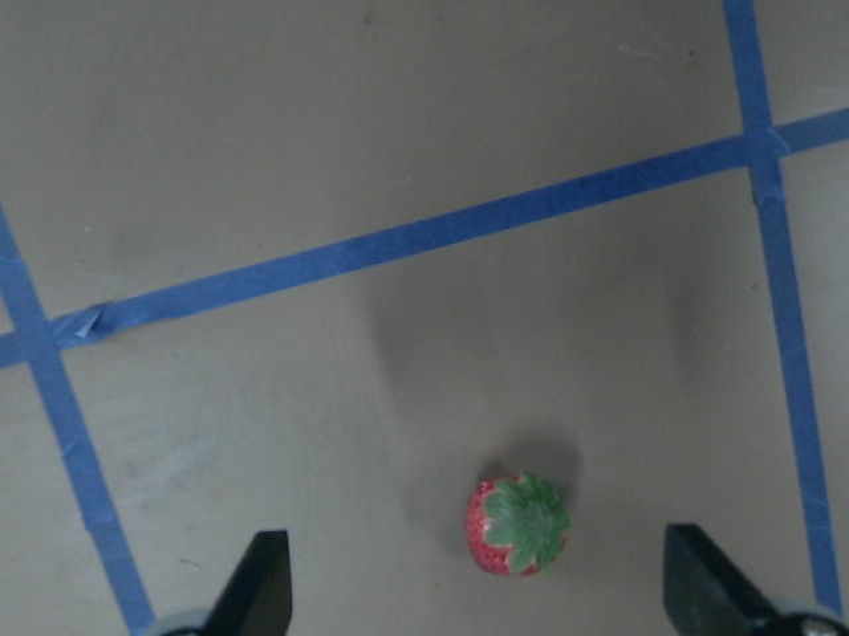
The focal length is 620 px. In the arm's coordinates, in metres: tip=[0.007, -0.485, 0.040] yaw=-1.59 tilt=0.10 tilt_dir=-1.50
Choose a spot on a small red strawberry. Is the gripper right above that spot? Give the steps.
Small red strawberry: at (518, 517)
Going straight down, the gripper lands at: (450, 478)
Offset right in the image ~ 0.017 m
Offset up in the image ~ -0.004 m
Image right, in the arm's axes = (cos(yaw), sin(yaw)) = (cos(-1.59), sin(-1.59)) = (-0.019, -1.000)
Image up, in the arm's axes = (-sin(yaw), cos(yaw)) = (1.000, -0.019)
Move = offset right * image right + offset up * image up = 0.017 * (-0.019, -1.000) + (-0.004) * (1.000, -0.019) = (-0.004, -0.017) m
New position = tip + move = (0.007, -0.485) + (-0.004, -0.017) = (0.003, -0.502) m
Length of the move = sqrt((-0.004)**2 + (-0.017)**2) = 0.017 m
Lined up (within 0.02 m)? 0.017 < 0.02, so yes
